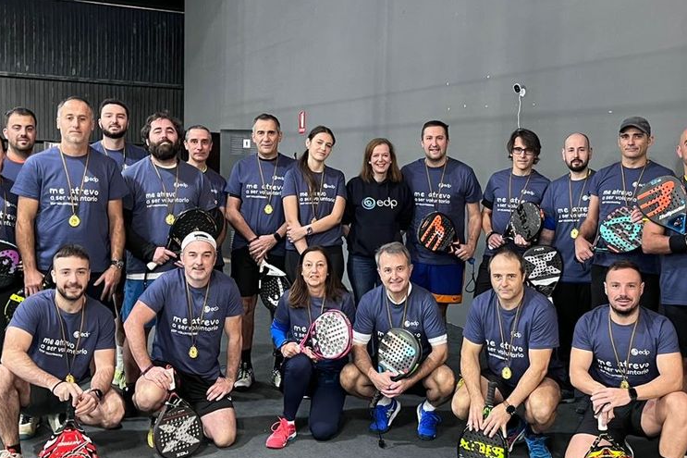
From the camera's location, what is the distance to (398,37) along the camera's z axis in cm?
738

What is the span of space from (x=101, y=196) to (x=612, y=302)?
2.56m

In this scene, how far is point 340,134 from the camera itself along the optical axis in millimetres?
8537

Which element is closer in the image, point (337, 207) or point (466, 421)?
point (466, 421)

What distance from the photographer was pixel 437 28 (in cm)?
680

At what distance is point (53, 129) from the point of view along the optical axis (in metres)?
14.4

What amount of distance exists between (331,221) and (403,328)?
3.39ft

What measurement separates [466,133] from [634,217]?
276cm

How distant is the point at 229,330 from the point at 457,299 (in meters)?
1.54

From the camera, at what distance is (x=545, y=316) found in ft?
11.8

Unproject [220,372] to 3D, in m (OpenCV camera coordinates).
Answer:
(-0.63, 0.74, 4.00)

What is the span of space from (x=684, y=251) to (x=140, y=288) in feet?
9.78

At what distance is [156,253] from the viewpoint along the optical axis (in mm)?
4240

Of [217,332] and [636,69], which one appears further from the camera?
[636,69]

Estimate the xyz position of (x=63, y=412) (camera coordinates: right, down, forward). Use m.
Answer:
(-1.34, 0.88, 3.74)

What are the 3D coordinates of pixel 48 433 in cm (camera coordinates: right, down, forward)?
(-148, 103, 394)

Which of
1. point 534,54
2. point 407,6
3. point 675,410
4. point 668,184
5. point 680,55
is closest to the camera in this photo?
point 675,410

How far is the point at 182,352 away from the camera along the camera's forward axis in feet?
12.8

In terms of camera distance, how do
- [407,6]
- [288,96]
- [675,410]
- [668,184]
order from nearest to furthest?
[675,410] → [668,184] → [407,6] → [288,96]

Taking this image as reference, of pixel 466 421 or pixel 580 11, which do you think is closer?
pixel 466 421

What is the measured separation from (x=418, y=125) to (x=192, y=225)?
11.2 ft

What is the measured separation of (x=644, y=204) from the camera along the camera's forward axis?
3.84m

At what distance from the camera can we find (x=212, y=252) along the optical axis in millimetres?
3811
